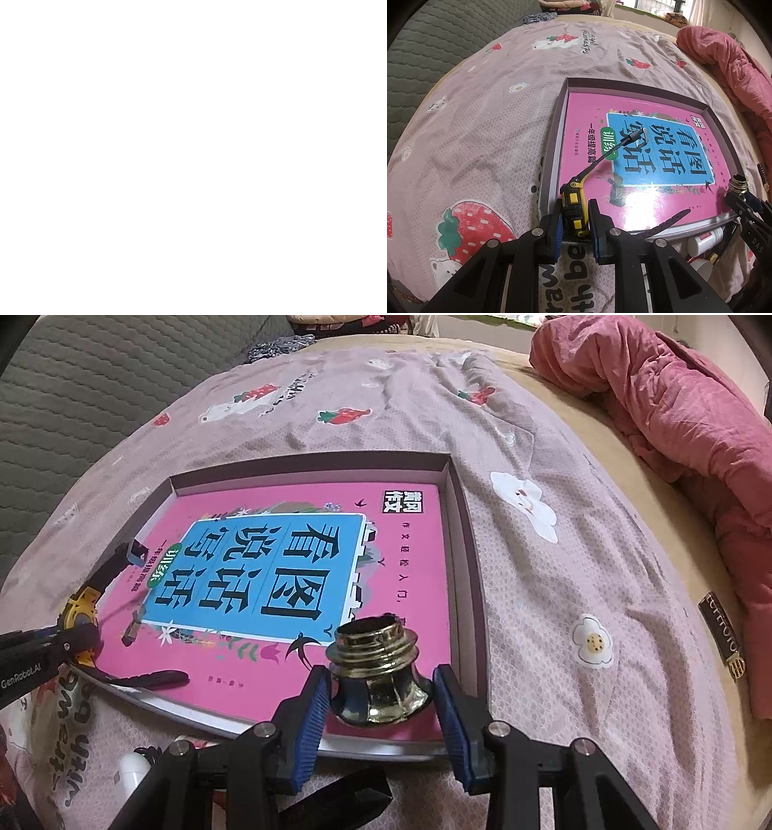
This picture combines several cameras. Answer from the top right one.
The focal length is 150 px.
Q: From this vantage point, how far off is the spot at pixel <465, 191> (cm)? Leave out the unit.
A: 14.0
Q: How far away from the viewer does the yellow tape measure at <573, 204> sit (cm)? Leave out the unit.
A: 9.7
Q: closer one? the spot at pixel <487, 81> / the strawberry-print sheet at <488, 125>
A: strawberry-print sheet at <488, 125>
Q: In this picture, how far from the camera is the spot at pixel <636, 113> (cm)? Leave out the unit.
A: 21.0
